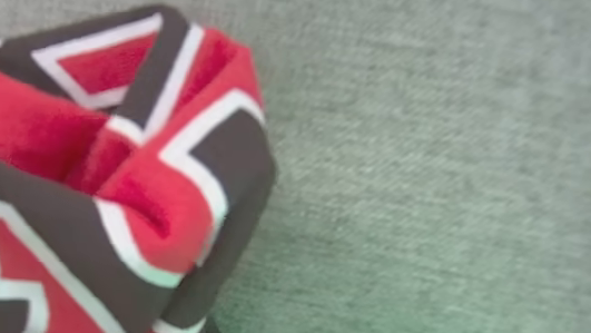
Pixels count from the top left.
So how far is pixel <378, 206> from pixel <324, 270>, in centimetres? Roughly 1.4cm in a straight line.
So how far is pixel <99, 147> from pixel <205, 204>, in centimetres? Roughly 1.7cm in a straight line.
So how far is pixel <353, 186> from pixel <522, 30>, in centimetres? Roughly 3.7cm in a straight line.
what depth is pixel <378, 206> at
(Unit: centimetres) Approximately 9.7cm.
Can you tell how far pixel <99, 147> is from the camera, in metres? Roughly 0.072m.
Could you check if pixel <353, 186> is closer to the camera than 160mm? yes
